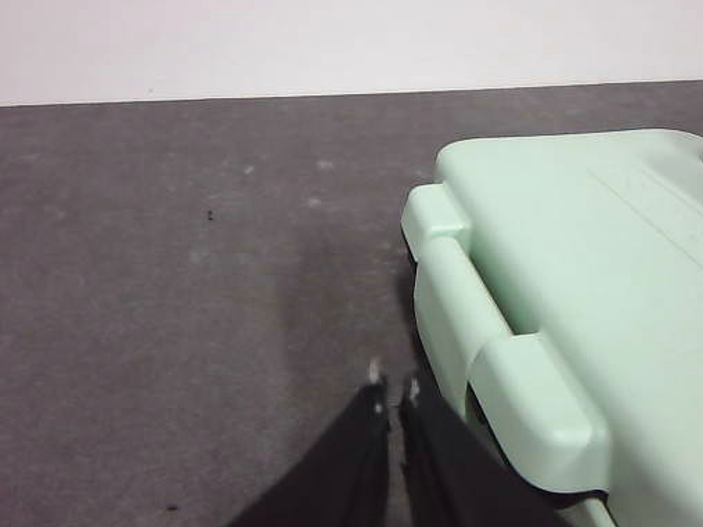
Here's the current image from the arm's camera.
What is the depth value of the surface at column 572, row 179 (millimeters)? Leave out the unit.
303

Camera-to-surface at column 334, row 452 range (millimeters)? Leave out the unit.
90

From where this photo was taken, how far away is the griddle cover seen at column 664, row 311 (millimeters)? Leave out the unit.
210

